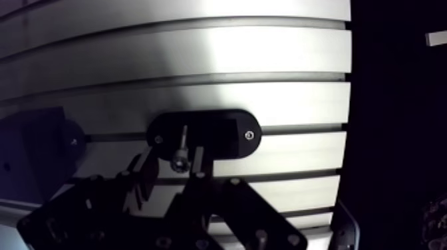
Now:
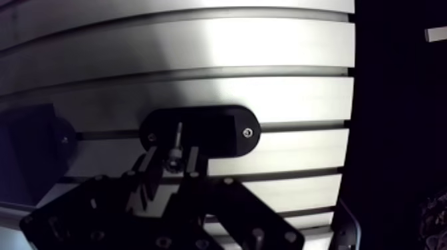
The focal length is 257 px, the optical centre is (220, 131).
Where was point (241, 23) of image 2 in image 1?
[243, 32]
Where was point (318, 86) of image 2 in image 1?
[316, 91]
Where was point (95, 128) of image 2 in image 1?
[103, 131]
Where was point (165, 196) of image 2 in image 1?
[169, 196]
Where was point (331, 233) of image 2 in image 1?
[330, 233]
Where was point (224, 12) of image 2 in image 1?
[227, 21]
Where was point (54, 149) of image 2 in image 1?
[63, 151]
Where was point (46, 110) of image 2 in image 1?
[56, 113]
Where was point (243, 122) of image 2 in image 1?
[244, 125]
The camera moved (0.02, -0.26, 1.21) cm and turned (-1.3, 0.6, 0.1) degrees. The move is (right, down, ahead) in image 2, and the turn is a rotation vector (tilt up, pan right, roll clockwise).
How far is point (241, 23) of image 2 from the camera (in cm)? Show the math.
Same point in image 1: (243, 32)
Lens distortion: too large to triangulate
Estimated depth ≈ 19.2 cm
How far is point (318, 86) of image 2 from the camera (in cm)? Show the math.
Same point in image 1: (316, 91)
Lens distortion: too large to triangulate
Estimated depth ≈ 21.0 cm
